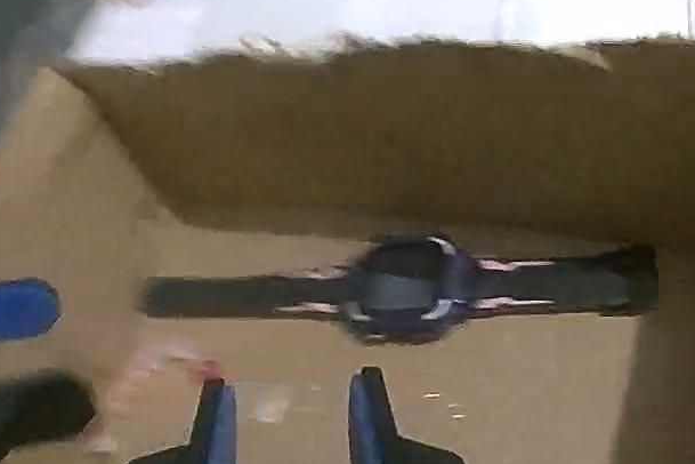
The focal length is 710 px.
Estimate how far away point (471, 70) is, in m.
0.202
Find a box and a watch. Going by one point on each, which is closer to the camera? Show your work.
Box: pixel (657, 439), depth ≈ 21.4 cm
Watch: pixel (410, 289), depth ≈ 27.4 cm
Compare the depths: 21.4 < 27.4
Answer: box
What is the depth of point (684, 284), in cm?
23.4
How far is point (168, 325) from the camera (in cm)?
33.9
